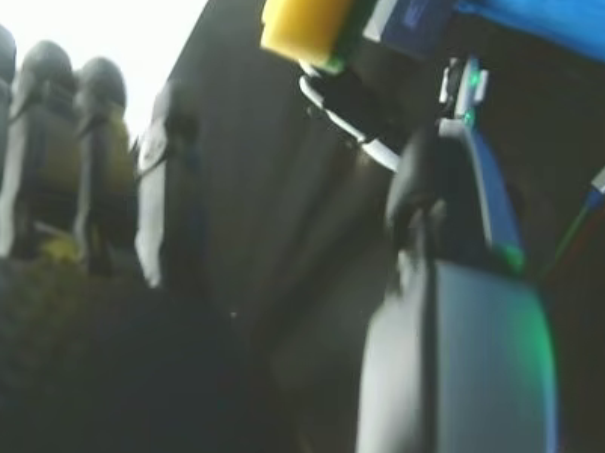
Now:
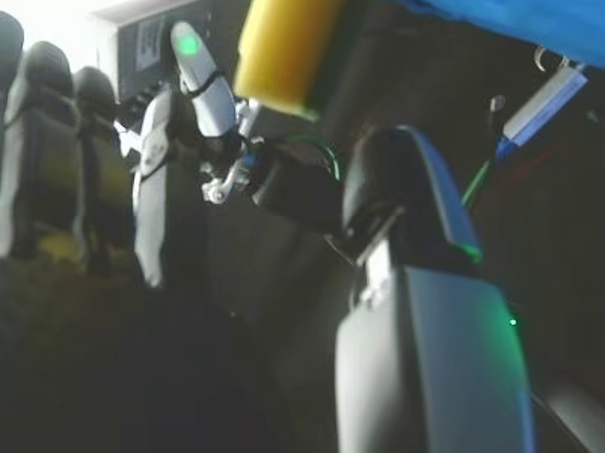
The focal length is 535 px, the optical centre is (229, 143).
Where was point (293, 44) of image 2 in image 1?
out of view
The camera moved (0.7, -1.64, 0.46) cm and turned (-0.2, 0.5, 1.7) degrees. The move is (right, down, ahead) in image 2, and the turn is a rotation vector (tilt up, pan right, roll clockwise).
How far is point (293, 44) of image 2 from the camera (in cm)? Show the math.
Match in image 1: out of view, so can't triangulate
Depth ≈ 14.6 cm
